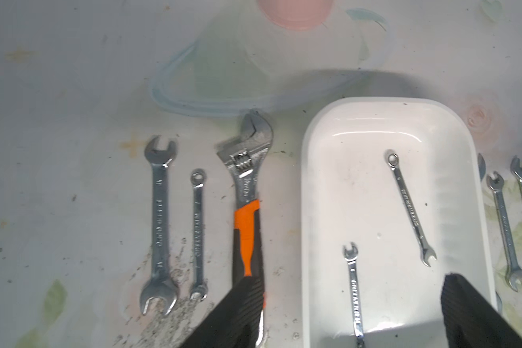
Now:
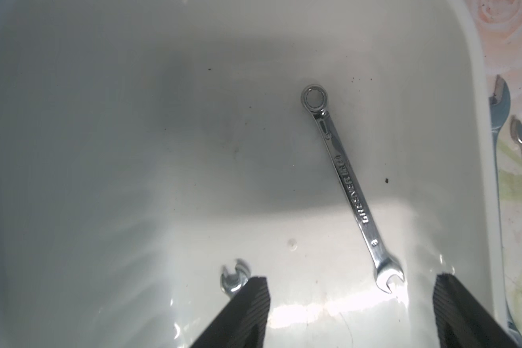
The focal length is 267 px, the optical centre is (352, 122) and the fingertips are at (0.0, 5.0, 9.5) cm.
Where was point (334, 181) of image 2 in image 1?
[401, 203]
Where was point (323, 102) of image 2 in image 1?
[397, 162]
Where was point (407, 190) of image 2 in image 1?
[437, 210]
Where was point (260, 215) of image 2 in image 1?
[363, 218]
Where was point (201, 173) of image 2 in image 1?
[335, 193]
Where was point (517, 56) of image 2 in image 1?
[488, 144]
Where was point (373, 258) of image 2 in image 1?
[420, 246]
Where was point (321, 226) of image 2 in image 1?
[393, 226]
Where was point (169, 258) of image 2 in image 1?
[319, 238]
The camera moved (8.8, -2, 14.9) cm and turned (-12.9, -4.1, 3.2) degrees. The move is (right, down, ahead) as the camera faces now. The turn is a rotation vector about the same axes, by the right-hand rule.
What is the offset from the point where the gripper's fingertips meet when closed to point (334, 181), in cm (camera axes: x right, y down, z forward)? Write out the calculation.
In image 1: (401, 203)
Lens distortion: small
Without the rotation = (401, 203) rotated by (12.9, 4.1, -3.2) degrees = (421, 138)
Parallax in x = 421 - 334 = 87 px
Pixels from centre = 421 - 352 = 69 px
Depth = (focal length * move right - pixels from centre * move ahead) / parallax = (267 * 8.8 - 69 * 14.9) / 87 = (2349.6 - 1028.1) / 87 = 1321.5 / 87 = 15.2 cm
Right of the camera: about -1.0 cm
Down from the camera: about 3.1 cm
Offset = (right, down, depth) - fingertips = (-1.0, 3.1, 15.2) - (0.0, 5.0, 9.5) = (-1.0, -1.9, 5.7) cm
Between the fingers? no
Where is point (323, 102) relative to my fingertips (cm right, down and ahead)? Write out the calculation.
In image 1: (397, 162)
Lens distortion: small
Without the rotation = (397, 162) rotated by (12.9, 4.1, -3.2) degrees = (417, 99)
Parallax in x = 417 - 323 = 94 px
Pixels from centre = 417 - 352 = 65 px
Depth = (focal length * move right - pixels from centre * move ahead) / parallax = (267 * 8.8 - 65 * 14.9) / 94 = (2349.6 - 968.5) / 94 = 1381.1 / 94 = 14.7 cm
Right of the camera = (x - centre x) * depth / focal length = (323 - 352) * 14.7 / 267 = -1.6 cm
Down from the camera = (y - centre y) * depth / focal length = (102 - 122) * 14.7 / 267 = -1.1 cm
Offset = (right, down, depth) - fingertips = (-1.6, -1.1, 14.7) - (0.0, 5.0, 9.5) = (-1.6, -6.1, 5.2) cm
Between the fingers? no
